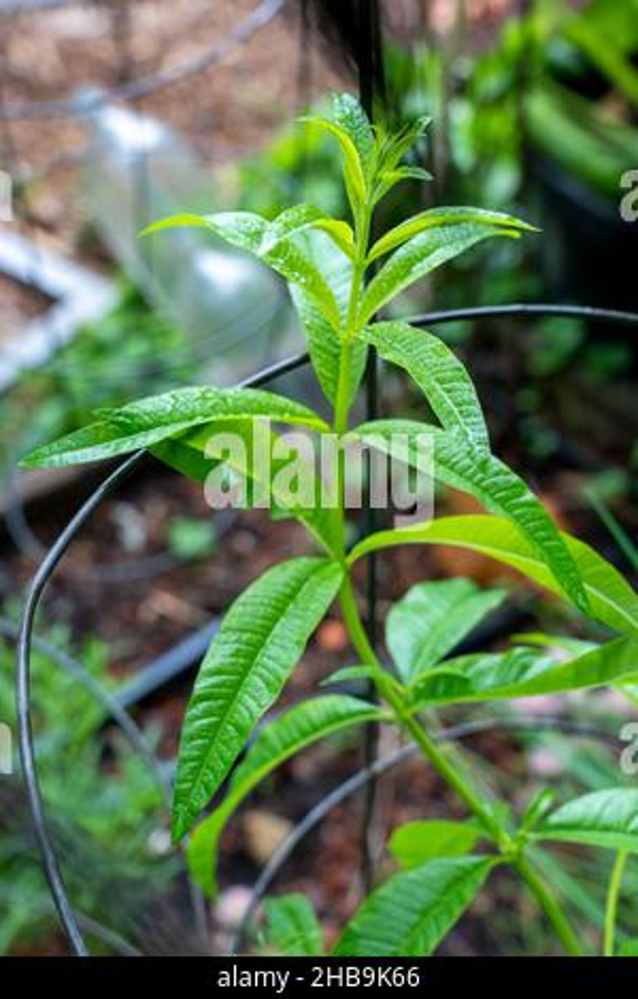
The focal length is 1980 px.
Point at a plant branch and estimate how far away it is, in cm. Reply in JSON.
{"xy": [613, 902], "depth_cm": 62.6}
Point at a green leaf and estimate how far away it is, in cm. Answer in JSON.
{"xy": [166, 421], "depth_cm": 49.6}
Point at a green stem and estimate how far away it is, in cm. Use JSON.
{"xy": [371, 657], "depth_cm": 57.6}
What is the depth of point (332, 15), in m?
0.60
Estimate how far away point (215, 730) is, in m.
0.49
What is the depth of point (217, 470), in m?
0.54
